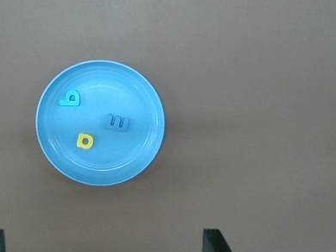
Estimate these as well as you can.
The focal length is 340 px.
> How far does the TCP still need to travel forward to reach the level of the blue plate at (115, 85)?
367 mm
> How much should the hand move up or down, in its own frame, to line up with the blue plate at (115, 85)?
Up 69 mm
